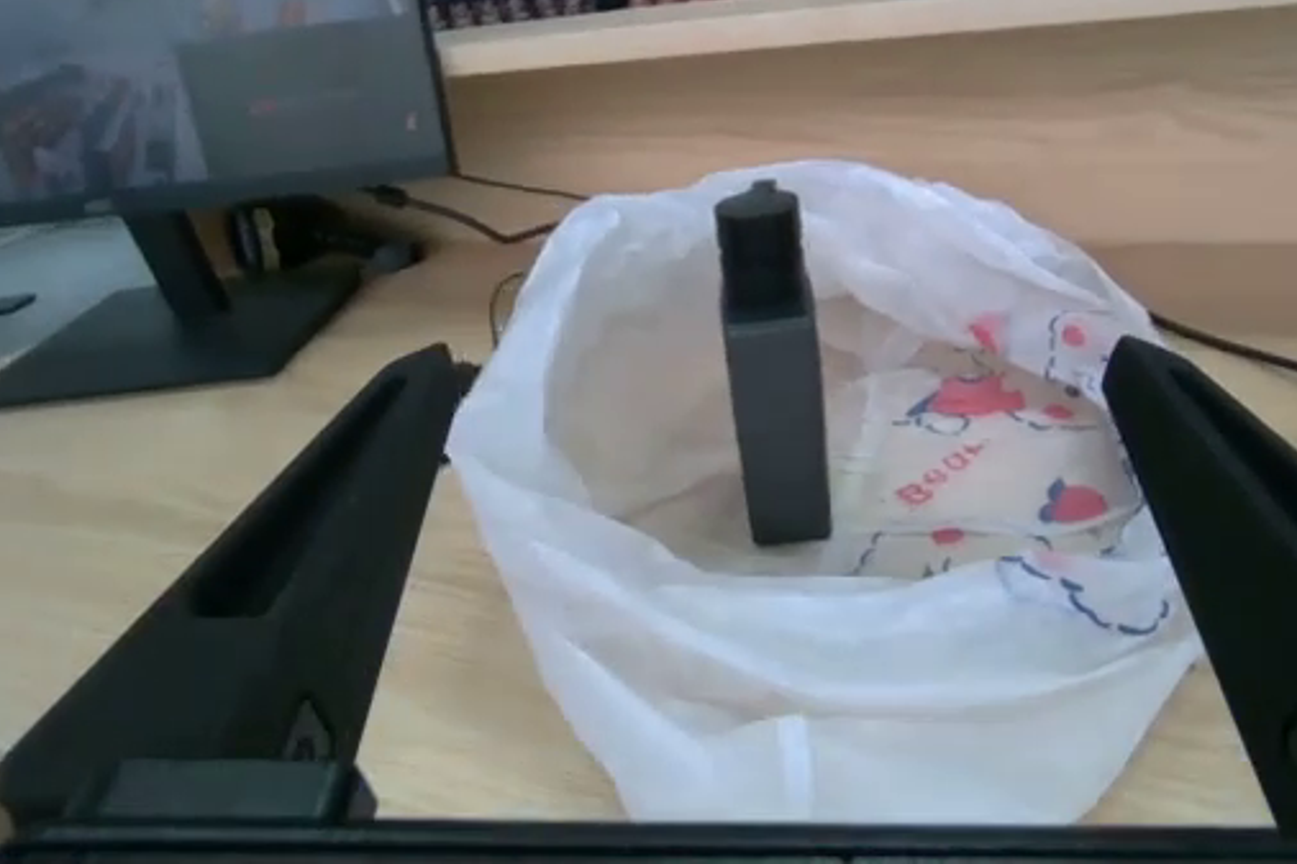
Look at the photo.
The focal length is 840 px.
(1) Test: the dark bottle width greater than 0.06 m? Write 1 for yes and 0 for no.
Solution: 0
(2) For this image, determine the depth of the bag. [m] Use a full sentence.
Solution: The bag lies at roughly 0.249 m from the camera.
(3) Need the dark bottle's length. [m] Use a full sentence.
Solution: Tip to tip, the dark bottle measures about 0.144 m.
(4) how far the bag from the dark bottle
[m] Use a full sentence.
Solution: The 3D distance between the bag and the dark bottle comes to 0.114 m.
